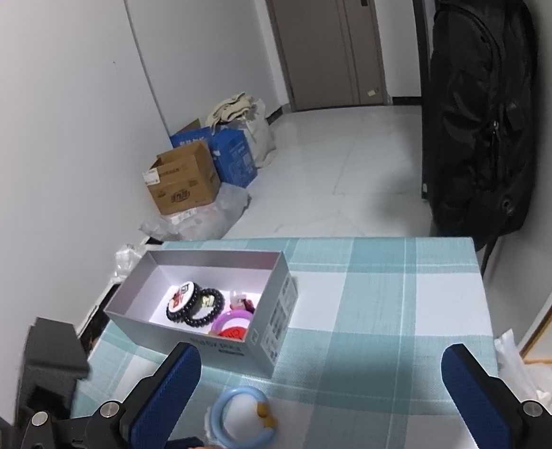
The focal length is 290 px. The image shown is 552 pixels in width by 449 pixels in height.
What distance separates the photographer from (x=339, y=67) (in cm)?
212.4

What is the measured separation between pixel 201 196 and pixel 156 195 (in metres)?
0.198

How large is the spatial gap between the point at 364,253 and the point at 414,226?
723 millimetres

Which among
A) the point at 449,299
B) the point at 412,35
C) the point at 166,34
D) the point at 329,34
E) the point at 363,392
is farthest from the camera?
the point at 329,34

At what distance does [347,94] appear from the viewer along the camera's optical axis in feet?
7.375

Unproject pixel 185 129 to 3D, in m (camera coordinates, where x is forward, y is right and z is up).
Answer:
(1.417, -0.480, 0.494)

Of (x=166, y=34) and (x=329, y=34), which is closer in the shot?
(x=166, y=34)

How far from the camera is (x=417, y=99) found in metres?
2.014

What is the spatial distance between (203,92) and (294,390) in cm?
167.2

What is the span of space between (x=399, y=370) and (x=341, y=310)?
8.3 cm

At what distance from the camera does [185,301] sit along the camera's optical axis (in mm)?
297

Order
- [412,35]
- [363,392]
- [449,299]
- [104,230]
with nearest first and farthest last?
[363,392] < [449,299] < [104,230] < [412,35]

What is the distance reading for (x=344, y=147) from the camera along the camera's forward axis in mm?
1602

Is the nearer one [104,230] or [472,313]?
[472,313]

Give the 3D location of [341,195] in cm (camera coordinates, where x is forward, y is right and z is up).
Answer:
(119.9, 27.1, 12.2)

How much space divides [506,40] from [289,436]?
18.81 inches

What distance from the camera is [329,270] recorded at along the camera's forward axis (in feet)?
1.010

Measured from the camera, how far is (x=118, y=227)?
1.079 meters

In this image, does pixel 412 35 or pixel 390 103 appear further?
pixel 390 103

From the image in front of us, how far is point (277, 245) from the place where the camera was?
36.9 centimetres

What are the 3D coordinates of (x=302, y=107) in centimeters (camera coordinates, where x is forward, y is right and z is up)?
(247.5, 20.9, 105.3)

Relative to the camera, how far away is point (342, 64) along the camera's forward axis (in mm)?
2099

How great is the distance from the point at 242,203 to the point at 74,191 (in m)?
0.713
